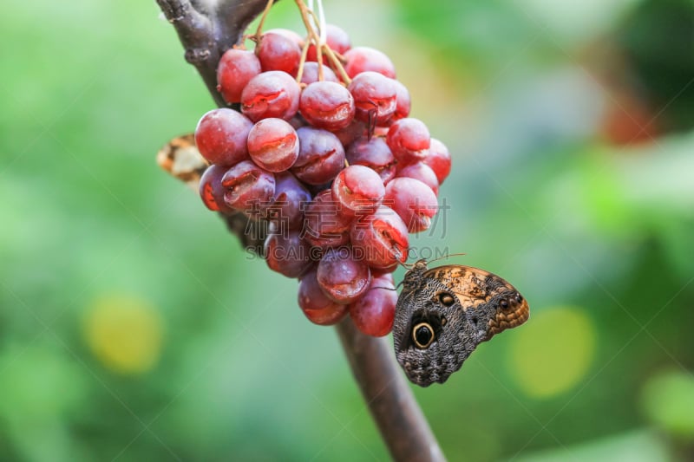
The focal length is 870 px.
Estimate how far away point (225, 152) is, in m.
0.374
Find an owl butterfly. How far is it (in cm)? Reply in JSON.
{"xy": [450, 317], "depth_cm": 38.3}
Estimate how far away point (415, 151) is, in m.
0.383
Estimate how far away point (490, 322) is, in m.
0.384
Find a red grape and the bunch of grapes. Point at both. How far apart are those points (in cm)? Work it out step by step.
Red grape: at (380, 238), depth ≈ 37.0 cm
Bunch of grapes: at (323, 168), depth ≈ 37.6 cm
Offset across the image ≈ 3.9 cm
Depth offset = 37.6 − 37.0 = 0.6 cm
Total distance = √(offset across the image² + depth offset²) = √(3.9² + 0.6²) = 3.9 cm
